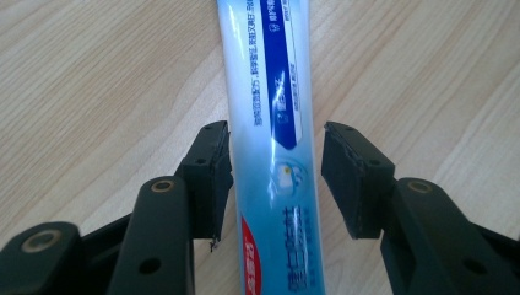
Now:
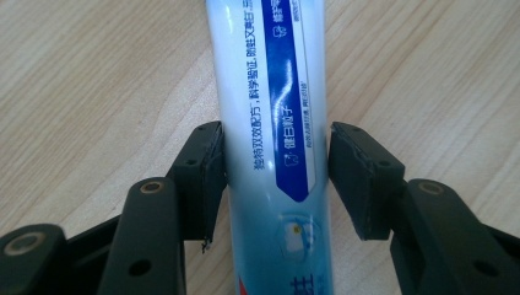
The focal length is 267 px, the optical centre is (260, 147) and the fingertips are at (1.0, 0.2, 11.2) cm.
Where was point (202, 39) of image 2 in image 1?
[214, 38]
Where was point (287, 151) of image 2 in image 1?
[279, 112]
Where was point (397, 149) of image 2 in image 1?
[370, 128]
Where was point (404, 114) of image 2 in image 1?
[376, 98]
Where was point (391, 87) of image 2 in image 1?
[365, 77]
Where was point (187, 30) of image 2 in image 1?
[201, 31]
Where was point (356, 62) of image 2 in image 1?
[336, 56]
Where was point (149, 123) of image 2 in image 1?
[167, 104]
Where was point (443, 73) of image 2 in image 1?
[406, 66]
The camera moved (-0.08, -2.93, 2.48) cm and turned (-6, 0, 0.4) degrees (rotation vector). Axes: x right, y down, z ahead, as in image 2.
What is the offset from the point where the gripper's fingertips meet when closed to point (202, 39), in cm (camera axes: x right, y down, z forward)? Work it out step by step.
In image 1: (214, 38)
Lens distortion: small
Without the rotation = (214, 38) rotated by (6, 0, -0.4) degrees = (211, 4)
Disparity in y = 4 - 39 = -35 px
Pixels from centre = 4 - 147 = -143 px
Depth = (focal length * move down - pixels from centre * move ahead) / disparity = (267 * (-2.93) - (-143) * 2.48) / (-35) = (-782.31 - (-354.64)) / (-35) = -427.67 / (-35) = 12.2 cm
Right of the camera = (x - centre x) * depth / focal length = (202 - 260) * 12.2 / 267 = -2.7 cm
Down from the camera = (y - centre y) * depth / focal length = (39 - 147) * 12.2 / 267 = -4.9 cm
Offset = (right, down, depth) - fingertips = (-2.7, -4.9, 12.2) - (1.0, 0.2, 11.2) = (-3.7, -5.1, 1.0) cm
Between the fingers? no
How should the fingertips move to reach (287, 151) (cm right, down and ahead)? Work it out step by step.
In image 1: (279, 112)
Lens distortion: small
Without the rotation = (279, 112) rotated by (6, 0, -0.4) degrees = (279, 83)
Disparity in y = 83 - 151 = -68 px
Pixels from centre = 83 - 147 = -64 px
Depth = (focal length * move down - pixels from centre * move ahead) / disparity = (267 * (-2.93) - (-64) * 2.48) / (-68) = (-782.31 - (-158.72)) / (-68) = -623.59 / (-68) = 9.2 cm
Right of the camera = (x - centre x) * depth / focal length = (287 - 260) * 9.2 / 267 = 0.9 cm
Down from the camera = (y - centre y) * depth / focal length = (151 - 147) * 9.2 / 267 = 0.1 cm
Offset = (right, down, depth) - fingertips = (0.9, 0.1, 9.2) - (1.0, 0.2, 11.2) = (-0.1, -0.1, -2.0) cm
Between the fingers? yes
